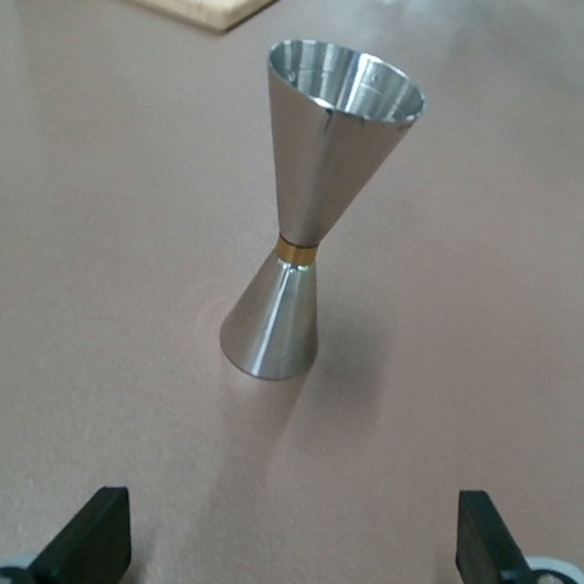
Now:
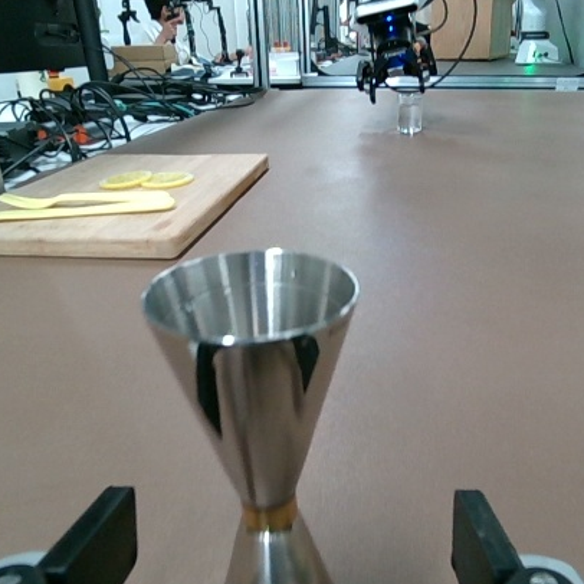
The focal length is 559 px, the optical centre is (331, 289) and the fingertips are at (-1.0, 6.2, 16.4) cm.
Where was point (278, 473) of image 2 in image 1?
[314, 224]
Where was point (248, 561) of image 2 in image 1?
[270, 278]
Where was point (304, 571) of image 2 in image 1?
[303, 303]
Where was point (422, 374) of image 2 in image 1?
[418, 207]
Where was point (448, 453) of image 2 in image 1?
[422, 271]
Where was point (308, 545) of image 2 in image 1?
[312, 286]
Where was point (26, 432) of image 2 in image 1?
[81, 144]
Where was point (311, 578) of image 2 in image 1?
[305, 310]
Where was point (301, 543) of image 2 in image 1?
[308, 282]
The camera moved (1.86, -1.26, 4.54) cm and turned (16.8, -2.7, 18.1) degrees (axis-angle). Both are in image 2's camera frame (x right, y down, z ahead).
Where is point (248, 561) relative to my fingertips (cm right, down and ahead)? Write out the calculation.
Same point in image 1: (270, 278)
Lens distortion: small
Without the rotation = (270, 278) rotated by (-16.8, 2.7, -18.1) degrees = (320, 459)
Shift in y = 459 - 561 = -102 px
Pixels from centre = 459 - 289 = 170 px
Depth = (focal length * move down - pixels from centre * move ahead) / shift = (559 * (-1.26) - 170 * 4.54) / (-102) = (-704.34 - 771.8) / (-102) = -1476.14 / (-102) = 14.5 cm
Right of the camera = (x - centre x) * depth / focal length = (248 - 331) * 14.5 / 559 = -2.2 cm
Down from the camera = (y - centre y) * depth / focal length = (561 - 289) * 14.5 / 559 = 7.1 cm
Offset = (right, down, depth) - fingertips = (-2.2, 7.1, 14.5) - (-1.0, 6.2, 16.4) = (-1.2, 0.9, -1.9) cm
If I closed now, would that point be between the fingertips? yes
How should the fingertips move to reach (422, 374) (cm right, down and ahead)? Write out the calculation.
Same point in image 1: (418, 207)
Lens distortion: small
Without the rotation = (418, 207) rotated by (-16.8, 2.7, -18.1) degrees = (440, 342)
Shift in y = 342 - 374 = -32 px
Pixels from centre = 342 - 289 = 53 px
Depth = (focal length * move down - pixels from centre * move ahead) / shift = (559 * (-1.26) - 53 * 4.54) / (-32) = (-704.34 - 240.62) / (-32) = -944.96 / (-32) = 29.5 cm
Right of the camera = (x - centre x) * depth / focal length = (422 - 331) * 29.5 / 559 = 4.8 cm
Down from the camera = (y - centre y) * depth / focal length = (374 - 289) * 29.5 / 559 = 4.5 cm
Offset = (right, down, depth) - fingertips = (4.8, 4.5, 29.5) - (-1.0, 6.2, 16.4) = (5.8, -1.7, 13.1) cm
If I closed now, would that point be between the fingertips? no
